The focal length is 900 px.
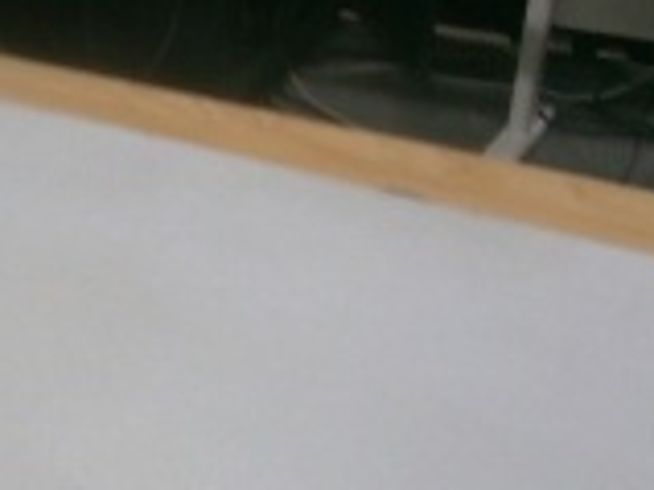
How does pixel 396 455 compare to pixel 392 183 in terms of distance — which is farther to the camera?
pixel 392 183

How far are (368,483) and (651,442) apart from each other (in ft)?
0.35

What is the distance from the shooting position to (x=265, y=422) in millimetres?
343

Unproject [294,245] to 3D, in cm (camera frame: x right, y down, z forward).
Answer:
(-1.8, 0.0, 44.5)

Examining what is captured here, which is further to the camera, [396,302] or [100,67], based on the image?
[100,67]

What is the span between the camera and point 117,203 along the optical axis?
0.47 m

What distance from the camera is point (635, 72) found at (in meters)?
2.16

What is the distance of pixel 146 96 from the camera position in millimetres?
631

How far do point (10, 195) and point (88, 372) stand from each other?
16.1 centimetres

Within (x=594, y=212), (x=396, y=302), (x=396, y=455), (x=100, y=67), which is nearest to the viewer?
(x=396, y=455)

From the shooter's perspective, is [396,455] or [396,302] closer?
[396,455]

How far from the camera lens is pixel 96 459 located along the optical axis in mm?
322

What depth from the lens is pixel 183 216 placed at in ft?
1.52

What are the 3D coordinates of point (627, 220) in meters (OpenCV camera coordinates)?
(0.159, -0.012, 0.511)

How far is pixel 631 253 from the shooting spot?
0.45m

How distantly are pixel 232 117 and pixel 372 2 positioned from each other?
1.55 metres

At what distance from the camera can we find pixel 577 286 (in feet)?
1.39

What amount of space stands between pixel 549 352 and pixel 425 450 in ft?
0.27

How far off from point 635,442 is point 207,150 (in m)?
0.29

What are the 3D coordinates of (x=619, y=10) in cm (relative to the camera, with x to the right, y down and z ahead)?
(51.9, -42.3, 173.2)

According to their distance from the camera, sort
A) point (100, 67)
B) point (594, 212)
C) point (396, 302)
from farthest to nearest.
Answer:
1. point (100, 67)
2. point (594, 212)
3. point (396, 302)

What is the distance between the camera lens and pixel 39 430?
0.33 m

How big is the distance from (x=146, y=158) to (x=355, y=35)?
192.6cm
